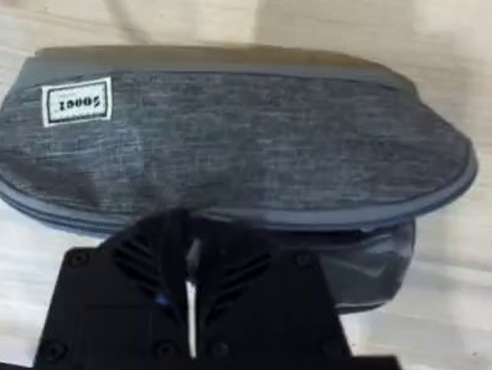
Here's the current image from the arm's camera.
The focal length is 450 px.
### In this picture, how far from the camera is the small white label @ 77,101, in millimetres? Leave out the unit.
223

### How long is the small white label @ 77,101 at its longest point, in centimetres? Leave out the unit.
3.6

